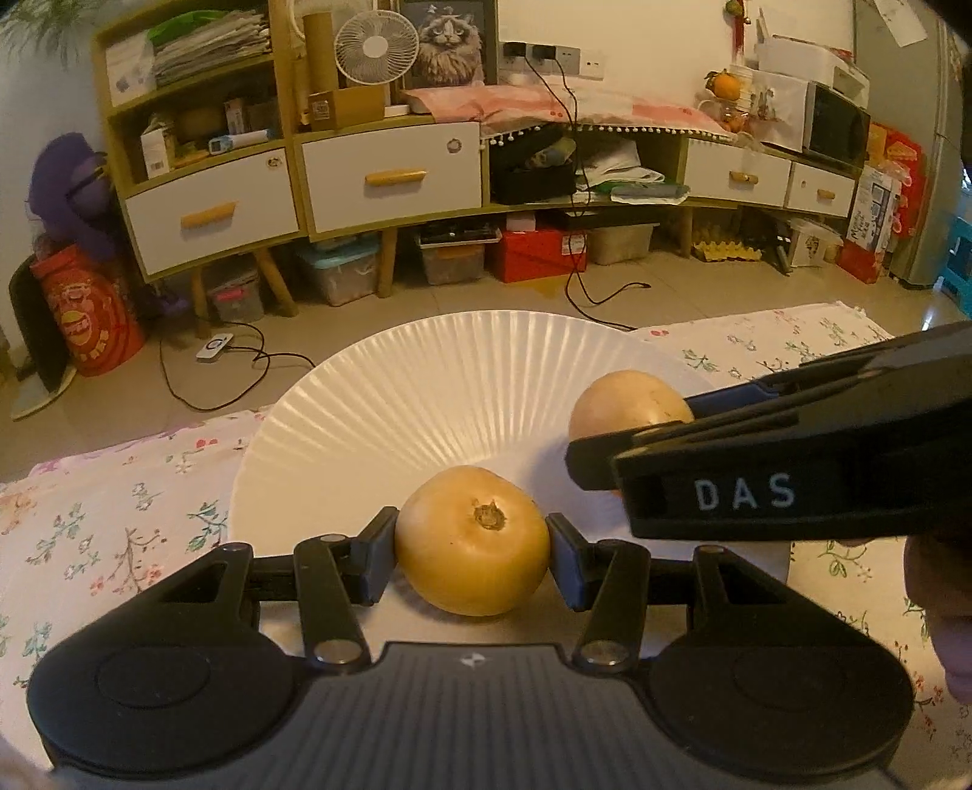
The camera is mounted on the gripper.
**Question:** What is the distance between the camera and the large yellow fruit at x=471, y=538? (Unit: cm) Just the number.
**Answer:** 12.6

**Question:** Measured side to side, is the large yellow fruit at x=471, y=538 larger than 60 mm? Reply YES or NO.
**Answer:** NO

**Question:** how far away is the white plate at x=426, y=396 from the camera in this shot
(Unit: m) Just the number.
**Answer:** 0.216

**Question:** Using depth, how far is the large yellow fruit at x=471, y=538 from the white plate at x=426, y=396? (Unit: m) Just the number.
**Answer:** 0.103

